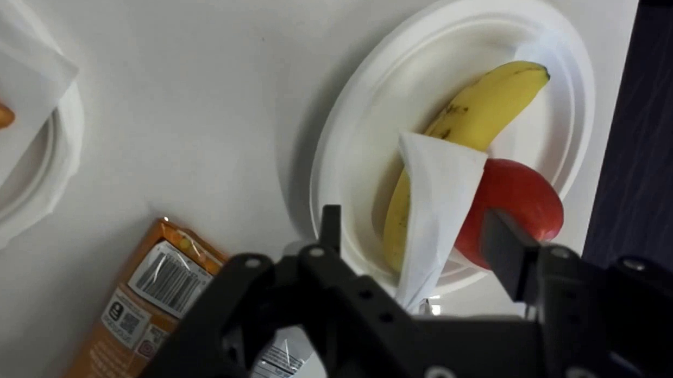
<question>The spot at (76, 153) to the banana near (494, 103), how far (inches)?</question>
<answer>approximately 9.0 inches</answer>
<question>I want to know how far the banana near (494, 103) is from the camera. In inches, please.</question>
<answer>approximately 9.6 inches</answer>
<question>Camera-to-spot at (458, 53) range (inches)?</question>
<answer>approximately 9.9 inches</answer>
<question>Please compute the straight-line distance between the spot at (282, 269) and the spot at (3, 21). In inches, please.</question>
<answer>approximately 6.1 inches</answer>
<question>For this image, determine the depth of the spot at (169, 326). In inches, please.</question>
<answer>approximately 8.3 inches</answer>
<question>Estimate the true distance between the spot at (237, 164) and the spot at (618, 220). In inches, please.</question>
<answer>approximately 88.7 inches</answer>
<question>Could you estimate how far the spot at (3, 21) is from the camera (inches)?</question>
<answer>approximately 6.3 inches</answer>
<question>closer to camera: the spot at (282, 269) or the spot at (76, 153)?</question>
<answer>the spot at (282, 269)</answer>
